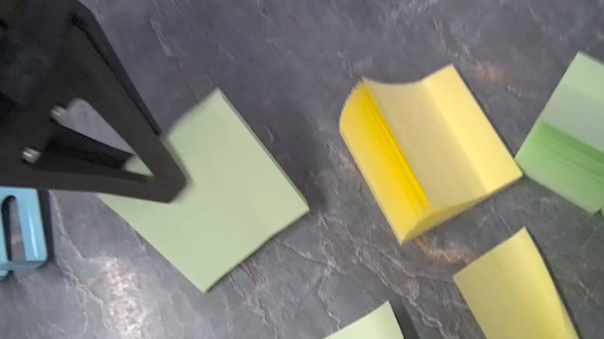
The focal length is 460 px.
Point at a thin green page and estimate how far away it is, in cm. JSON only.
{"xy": [239, 200], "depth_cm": 23.0}
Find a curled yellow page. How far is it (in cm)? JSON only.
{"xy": [507, 288], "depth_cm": 24.5}
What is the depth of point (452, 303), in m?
0.252
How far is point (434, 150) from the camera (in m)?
0.258
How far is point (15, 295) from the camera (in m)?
0.272
